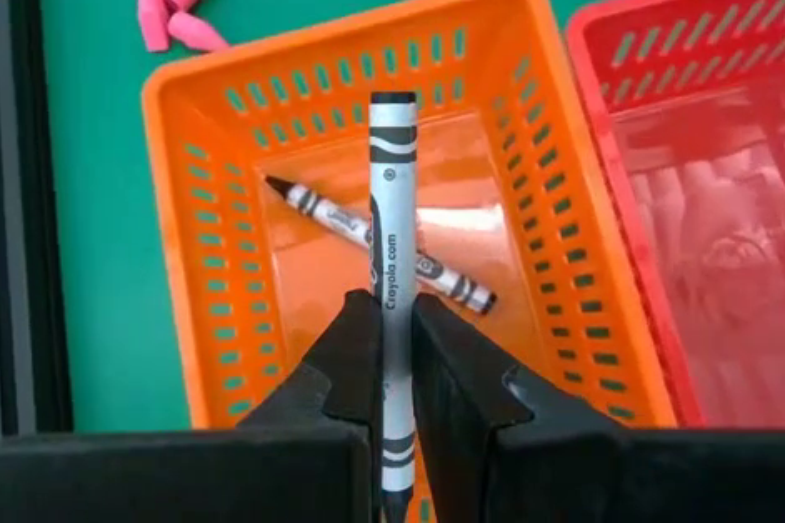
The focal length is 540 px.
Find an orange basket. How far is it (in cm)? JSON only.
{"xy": [254, 107], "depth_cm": 17.1}
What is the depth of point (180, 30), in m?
0.208
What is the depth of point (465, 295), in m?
0.179
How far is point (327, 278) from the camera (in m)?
0.194
